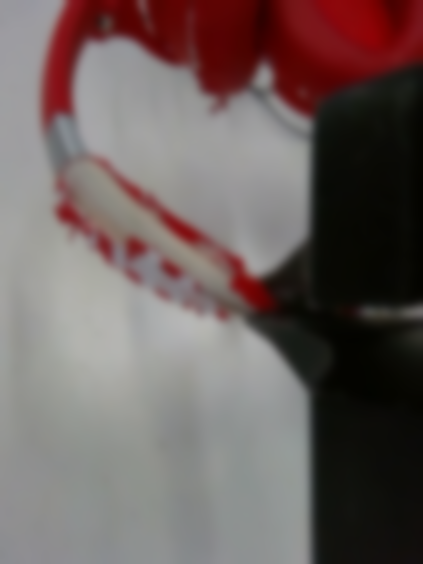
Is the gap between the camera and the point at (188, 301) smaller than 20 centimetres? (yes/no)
Yes.
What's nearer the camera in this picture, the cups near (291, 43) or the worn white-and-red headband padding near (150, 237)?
The worn white-and-red headband padding.
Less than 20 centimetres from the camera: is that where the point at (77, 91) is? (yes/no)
No.
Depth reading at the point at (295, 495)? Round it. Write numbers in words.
Twenty-seven centimetres.
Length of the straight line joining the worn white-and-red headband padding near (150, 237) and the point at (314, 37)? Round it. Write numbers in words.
Twelve centimetres.
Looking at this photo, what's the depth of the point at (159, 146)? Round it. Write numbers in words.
Thirty-four centimetres.
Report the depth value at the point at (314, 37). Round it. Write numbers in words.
Fourteen centimetres.
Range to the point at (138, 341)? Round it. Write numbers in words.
Twenty-eight centimetres.
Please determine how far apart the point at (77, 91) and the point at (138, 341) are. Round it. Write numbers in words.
Twenty-five centimetres.
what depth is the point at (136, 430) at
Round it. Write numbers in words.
Twenty-six centimetres.
